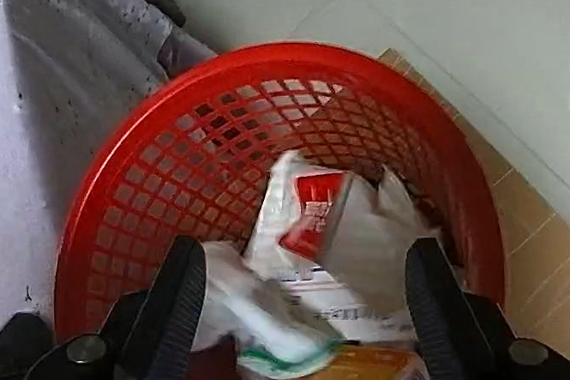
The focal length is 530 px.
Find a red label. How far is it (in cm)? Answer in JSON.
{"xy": [320, 192], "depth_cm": 25.0}
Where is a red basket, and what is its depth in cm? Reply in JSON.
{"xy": [186, 165], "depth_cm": 27.5}
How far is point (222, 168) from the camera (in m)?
0.285
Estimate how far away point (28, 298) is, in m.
0.269
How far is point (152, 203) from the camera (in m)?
0.269
